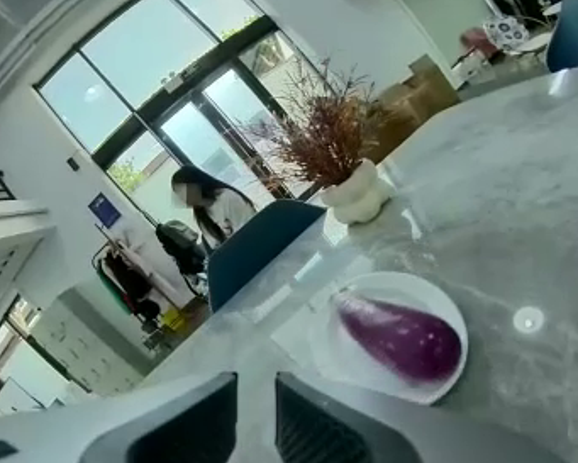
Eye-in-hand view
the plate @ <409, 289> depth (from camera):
24.3 cm
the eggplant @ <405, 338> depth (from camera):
15.6 cm
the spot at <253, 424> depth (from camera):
21.9 cm
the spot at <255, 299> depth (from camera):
48.4 cm
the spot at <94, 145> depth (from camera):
312.5 cm
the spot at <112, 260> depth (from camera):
272.3 cm
